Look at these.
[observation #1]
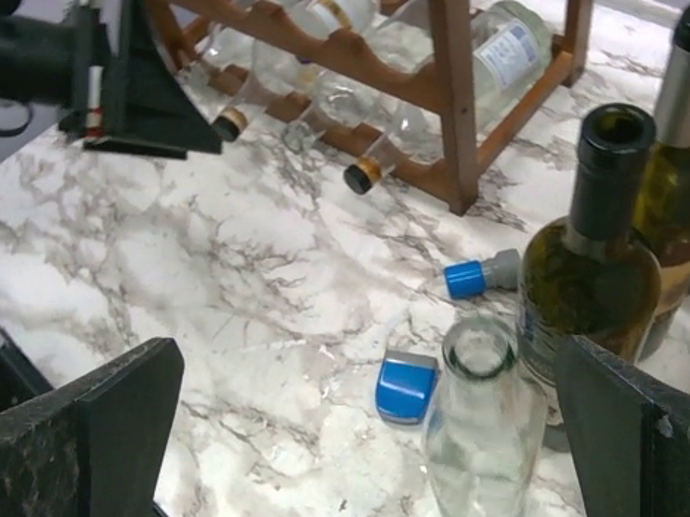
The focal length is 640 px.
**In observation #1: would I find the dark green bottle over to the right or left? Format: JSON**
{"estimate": "right"}

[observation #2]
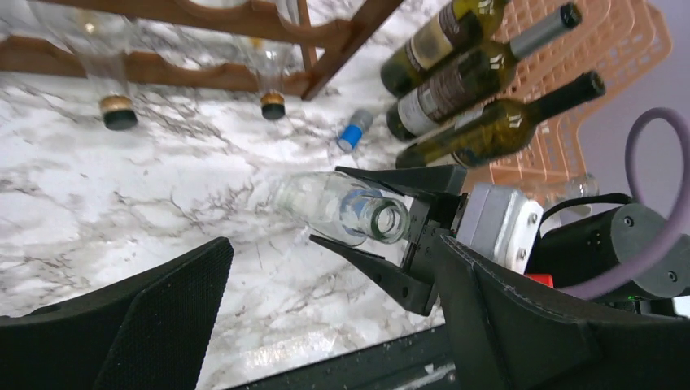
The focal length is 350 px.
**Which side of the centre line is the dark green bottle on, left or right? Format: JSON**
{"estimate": "right"}

